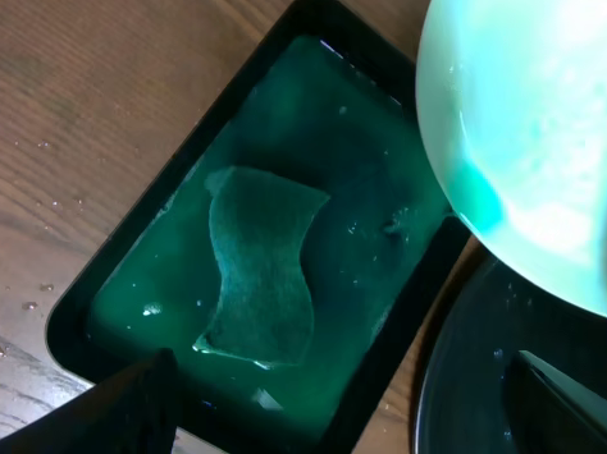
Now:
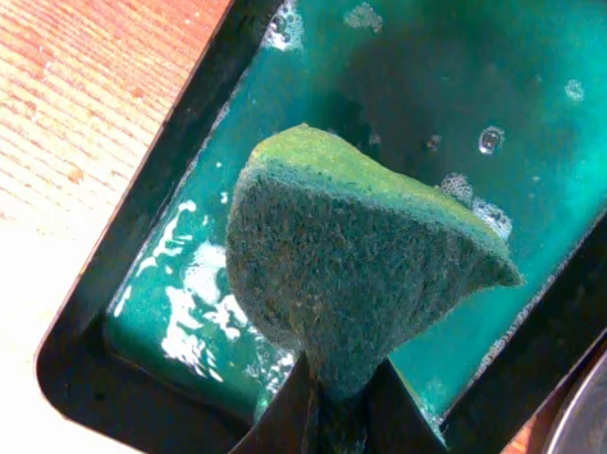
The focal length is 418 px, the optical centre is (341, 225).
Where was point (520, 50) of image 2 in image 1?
[376, 135]
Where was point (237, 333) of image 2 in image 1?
hidden
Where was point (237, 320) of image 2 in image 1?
hidden
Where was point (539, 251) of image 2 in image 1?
[401, 257]
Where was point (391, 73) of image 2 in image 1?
[302, 143]
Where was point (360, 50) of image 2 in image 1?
[284, 129]
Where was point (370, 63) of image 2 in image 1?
[290, 136]
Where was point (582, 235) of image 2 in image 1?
[425, 247]
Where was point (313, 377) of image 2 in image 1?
on the gripper
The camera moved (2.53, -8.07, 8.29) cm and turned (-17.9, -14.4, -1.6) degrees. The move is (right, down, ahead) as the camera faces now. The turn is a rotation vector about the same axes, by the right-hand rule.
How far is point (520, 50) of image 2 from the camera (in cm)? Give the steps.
Match in image 1: (376, 135)
Lens distortion: small
Corrected for the turn = (376, 135) rotated by (17.9, 14.4, 1.6) degrees = (505, -25)
Disparity in y = -25 - 50 = -75 px
Pixels from centre = -25 - 225 = -250 px
Depth = (focal length · move down - pixels from centre · move ahead) / disparity = (418 · (-8.07) - (-250) · 8.29) / (-75) = (-3373.26 - (-2072.5)) / (-75) = -1300.76 / (-75) = 17.3 cm
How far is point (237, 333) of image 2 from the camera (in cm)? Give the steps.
Match in image 1: hidden, so can't triangulate
Depth ≈ 20.0 cm
